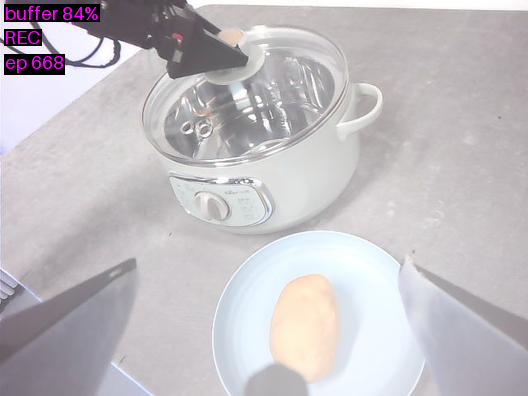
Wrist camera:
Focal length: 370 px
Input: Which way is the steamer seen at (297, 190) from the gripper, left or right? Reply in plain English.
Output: To bring the tool in line with the steamer seen at (297, 190), nudge it right.
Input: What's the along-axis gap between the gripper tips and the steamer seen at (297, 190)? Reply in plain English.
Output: Looking down the gripper's axis, the fingertips are behind the steamer seen at (297, 190) by 251 millimeters.
